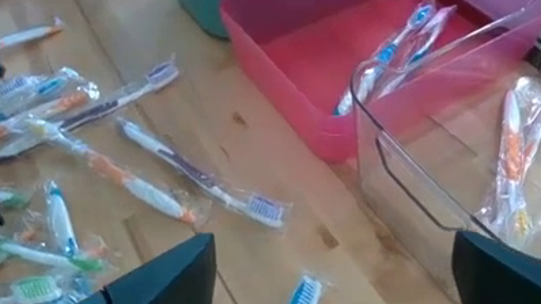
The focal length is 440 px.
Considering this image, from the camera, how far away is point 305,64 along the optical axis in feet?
1.480

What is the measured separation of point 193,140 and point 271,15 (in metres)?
0.153

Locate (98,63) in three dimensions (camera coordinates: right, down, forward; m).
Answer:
(-0.176, -0.091, 0.477)

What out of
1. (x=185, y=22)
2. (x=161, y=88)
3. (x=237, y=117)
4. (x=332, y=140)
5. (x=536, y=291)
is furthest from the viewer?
(x=185, y=22)

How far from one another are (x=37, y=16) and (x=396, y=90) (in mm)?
431

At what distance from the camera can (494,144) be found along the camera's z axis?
366mm

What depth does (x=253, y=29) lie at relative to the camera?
17.85 inches

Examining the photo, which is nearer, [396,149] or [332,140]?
[396,149]

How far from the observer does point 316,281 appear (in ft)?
0.963

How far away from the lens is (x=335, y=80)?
43.2 cm

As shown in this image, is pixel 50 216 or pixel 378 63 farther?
pixel 378 63

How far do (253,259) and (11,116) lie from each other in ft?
0.883

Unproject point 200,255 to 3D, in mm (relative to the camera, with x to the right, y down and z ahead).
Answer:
(-14, 21, 91)

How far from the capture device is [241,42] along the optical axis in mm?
405

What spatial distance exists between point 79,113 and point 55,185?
83 millimetres

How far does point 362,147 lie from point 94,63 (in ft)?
1.034

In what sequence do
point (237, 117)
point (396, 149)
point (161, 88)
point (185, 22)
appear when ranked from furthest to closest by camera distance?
point (185, 22) > point (161, 88) > point (237, 117) > point (396, 149)

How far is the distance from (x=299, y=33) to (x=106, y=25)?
0.218 metres

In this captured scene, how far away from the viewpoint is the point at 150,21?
519 mm

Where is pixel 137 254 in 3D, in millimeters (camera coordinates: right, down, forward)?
(-97, 76, 332)

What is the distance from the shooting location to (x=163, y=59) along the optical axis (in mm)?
473

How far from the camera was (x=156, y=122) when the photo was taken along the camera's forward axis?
417 mm
